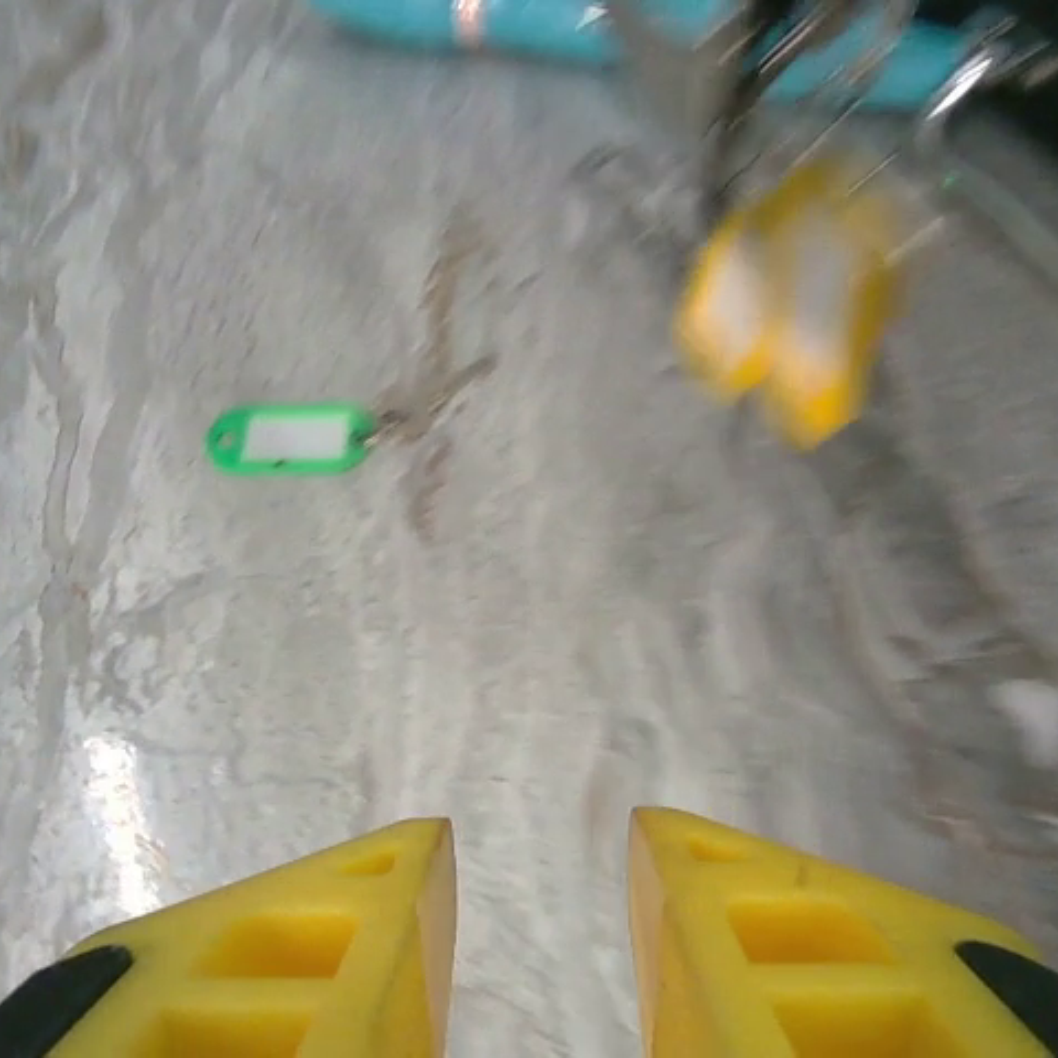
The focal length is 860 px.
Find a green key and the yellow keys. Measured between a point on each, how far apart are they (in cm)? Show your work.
Green key: at (289, 437), depth ≈ 25.2 cm
Yellow keys: at (785, 311), depth ≈ 15.9 cm
Difference across the image ≈ 11.9 cm
Depth difference = 25.2 − 15.9 = 9.3 cm
Straight-line distance = √(difference across the image² + depth difference²) = √(11.9² + 9.3²) = 15.1 cm
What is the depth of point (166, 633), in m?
0.228
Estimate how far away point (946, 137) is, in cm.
29.3
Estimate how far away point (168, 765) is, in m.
0.213
